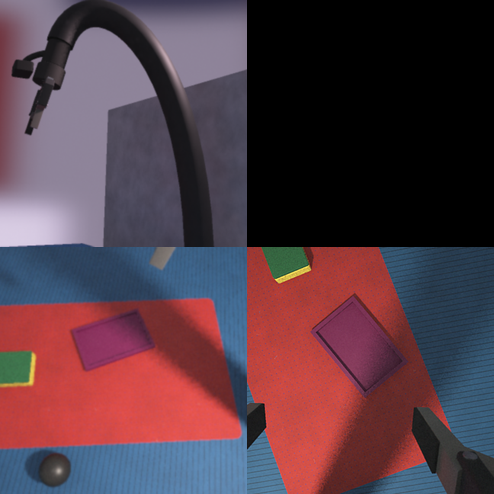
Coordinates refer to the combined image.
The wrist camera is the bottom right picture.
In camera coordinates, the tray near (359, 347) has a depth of seventeen inches.
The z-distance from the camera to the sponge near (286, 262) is sixteen inches.
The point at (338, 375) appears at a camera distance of seventeen inches.
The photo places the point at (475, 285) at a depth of seventeen inches.
